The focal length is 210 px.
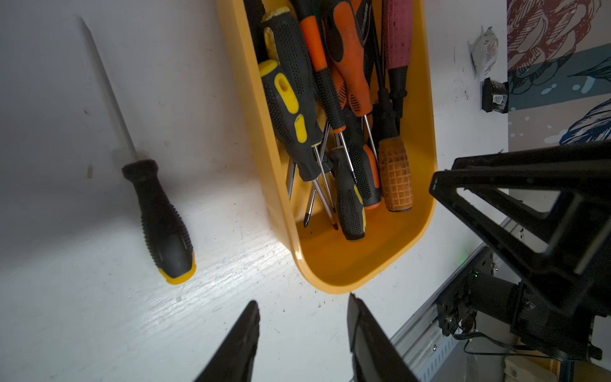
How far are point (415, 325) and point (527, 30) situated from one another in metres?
0.623

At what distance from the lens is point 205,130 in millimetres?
156

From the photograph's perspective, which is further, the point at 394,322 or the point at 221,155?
the point at 394,322

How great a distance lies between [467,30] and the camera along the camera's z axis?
343mm

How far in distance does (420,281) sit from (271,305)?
9.66 inches

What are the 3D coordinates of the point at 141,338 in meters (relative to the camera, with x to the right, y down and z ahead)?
(-0.110, 0.096, 0.145)

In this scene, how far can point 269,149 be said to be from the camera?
0.114 metres

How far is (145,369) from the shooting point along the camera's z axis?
0.147m

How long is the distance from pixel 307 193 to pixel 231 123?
0.087m

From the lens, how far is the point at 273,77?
12.1 cm

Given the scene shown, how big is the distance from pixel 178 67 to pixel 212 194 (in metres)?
0.084

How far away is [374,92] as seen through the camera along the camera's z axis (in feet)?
0.690

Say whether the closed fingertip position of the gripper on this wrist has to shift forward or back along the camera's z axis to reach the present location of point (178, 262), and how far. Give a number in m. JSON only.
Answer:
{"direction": "forward", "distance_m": 0.038}

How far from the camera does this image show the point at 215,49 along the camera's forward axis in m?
0.156

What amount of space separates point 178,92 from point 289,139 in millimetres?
82

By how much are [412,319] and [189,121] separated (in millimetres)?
372

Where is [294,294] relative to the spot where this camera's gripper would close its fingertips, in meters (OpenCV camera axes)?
(-0.010, 0.047, 0.112)

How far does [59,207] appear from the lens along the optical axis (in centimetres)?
11.8

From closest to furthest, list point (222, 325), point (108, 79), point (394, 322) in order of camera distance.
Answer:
1. point (108, 79)
2. point (222, 325)
3. point (394, 322)

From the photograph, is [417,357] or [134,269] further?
[417,357]

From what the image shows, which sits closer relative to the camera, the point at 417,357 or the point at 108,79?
the point at 108,79

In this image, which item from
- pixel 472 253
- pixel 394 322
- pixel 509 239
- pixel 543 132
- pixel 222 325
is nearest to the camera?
pixel 509 239

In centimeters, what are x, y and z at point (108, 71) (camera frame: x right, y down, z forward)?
(-11.6, -6.4, 12.6)

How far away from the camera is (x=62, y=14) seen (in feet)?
0.378

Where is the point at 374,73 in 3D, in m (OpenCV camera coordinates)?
(0.068, -0.102, 0.206)

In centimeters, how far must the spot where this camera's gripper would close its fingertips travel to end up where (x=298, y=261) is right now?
3.5

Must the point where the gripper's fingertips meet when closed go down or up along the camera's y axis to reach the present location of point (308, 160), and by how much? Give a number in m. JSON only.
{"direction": "up", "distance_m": 0.069}
